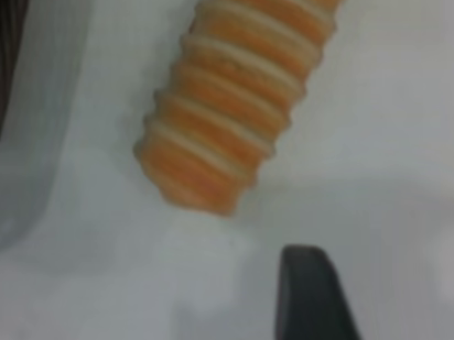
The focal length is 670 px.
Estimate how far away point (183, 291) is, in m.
0.323
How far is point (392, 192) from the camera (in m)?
0.323
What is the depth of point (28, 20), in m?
0.350
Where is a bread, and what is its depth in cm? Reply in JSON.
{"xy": [258, 36], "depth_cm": 29.5}
